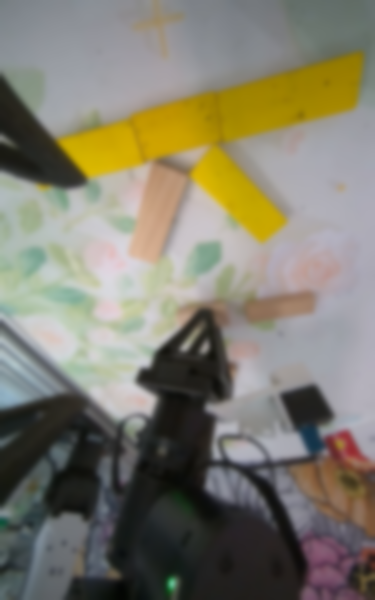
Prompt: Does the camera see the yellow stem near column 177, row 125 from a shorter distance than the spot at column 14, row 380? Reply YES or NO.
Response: YES

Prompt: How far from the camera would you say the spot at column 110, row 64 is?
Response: Maybe 149 mm.

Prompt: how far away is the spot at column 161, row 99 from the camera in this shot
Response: About 159 mm.

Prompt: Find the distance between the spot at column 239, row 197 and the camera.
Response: The depth is 184 mm.

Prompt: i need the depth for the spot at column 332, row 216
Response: I'd say 206 mm.

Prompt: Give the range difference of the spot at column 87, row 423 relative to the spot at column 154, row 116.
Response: Around 289 mm, I think.

